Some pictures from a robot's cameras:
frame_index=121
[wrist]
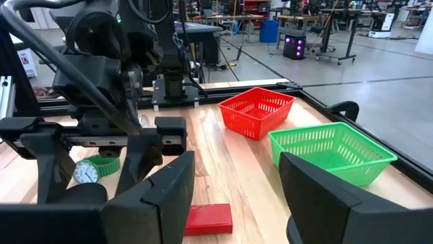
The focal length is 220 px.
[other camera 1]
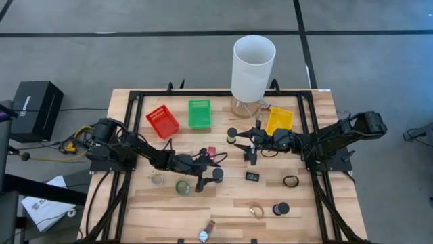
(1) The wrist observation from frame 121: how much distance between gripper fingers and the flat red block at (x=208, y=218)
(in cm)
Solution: ~19.3 centimeters
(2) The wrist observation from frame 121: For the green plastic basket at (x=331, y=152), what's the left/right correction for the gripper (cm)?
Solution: right: 20.3 centimeters
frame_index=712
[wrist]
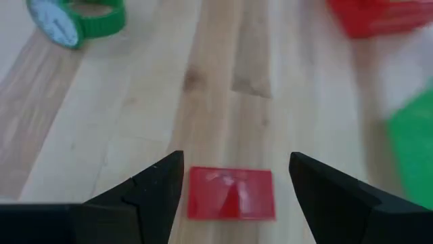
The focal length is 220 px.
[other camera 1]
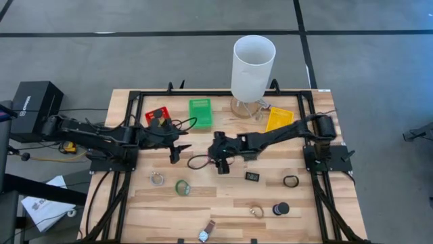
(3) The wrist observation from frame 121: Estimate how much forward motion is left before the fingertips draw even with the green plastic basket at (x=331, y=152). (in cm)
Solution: ~26.7 centimeters
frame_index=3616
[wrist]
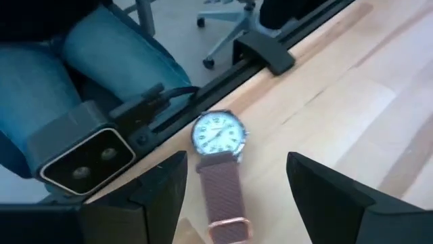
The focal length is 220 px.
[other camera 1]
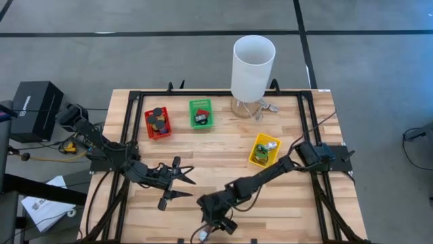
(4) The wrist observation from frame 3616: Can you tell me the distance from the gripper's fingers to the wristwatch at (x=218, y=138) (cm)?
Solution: ~5.2 centimeters
